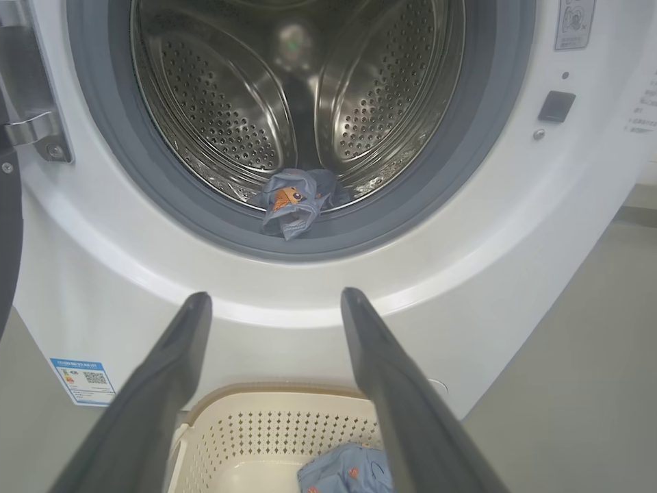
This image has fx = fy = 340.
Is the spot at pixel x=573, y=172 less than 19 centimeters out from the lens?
nope
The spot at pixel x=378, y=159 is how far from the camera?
65 centimeters
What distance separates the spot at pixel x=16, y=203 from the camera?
22 centimeters
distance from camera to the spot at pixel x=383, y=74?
58 centimeters
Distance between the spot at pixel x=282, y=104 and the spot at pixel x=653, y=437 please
85 centimeters
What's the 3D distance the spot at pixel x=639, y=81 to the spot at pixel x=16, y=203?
46 centimeters
